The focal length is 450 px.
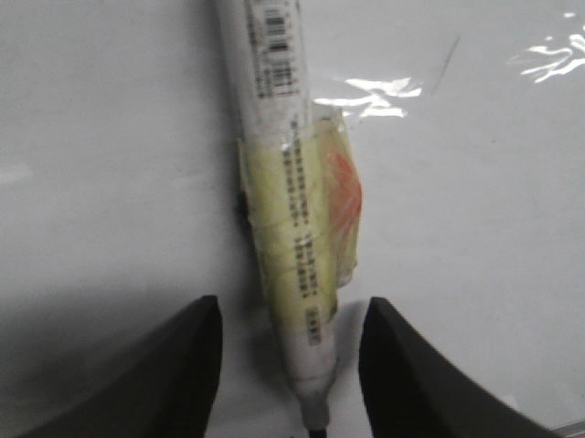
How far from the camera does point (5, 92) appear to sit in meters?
0.104

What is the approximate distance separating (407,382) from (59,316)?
0.091m

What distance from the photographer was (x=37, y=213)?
0.369 feet

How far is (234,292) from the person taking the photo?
0.411 ft

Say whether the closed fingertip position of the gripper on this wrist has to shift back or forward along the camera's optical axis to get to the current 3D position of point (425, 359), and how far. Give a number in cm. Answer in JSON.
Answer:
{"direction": "back", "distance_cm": 3.2}

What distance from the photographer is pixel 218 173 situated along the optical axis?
0.116m

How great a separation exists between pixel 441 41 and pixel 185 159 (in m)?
0.071

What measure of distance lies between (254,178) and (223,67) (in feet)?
0.107

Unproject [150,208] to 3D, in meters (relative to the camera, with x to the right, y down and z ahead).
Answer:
(-0.037, 0.002, 0.116)

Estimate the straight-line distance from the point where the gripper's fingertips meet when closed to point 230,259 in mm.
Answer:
25

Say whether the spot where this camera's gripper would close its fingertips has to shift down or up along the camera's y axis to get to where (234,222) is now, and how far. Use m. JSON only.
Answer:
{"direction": "up", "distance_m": 0.027}

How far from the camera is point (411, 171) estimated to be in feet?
0.399

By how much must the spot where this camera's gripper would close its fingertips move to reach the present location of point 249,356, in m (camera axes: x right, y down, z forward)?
(-0.012, 0.012, 0.015)

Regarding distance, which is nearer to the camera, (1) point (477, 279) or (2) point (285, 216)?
(2) point (285, 216)

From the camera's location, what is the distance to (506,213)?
0.426ft

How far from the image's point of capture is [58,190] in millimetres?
112

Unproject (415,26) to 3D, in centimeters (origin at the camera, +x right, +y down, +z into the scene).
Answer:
(3.0, -4.3, 11.2)

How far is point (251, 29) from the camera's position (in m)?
0.085

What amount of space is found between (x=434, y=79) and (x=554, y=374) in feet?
0.351

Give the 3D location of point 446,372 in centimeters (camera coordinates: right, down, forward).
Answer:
(2.7, 3.0, 8.0)

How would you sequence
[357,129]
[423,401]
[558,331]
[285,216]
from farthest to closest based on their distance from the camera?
1. [558,331]
2. [357,129]
3. [285,216]
4. [423,401]

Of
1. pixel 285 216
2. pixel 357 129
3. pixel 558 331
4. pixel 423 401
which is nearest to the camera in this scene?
pixel 423 401

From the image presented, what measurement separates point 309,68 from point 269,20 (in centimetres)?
2.8

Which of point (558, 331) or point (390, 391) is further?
point (558, 331)

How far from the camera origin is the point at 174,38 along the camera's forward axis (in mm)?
106

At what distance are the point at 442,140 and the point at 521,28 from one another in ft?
0.111
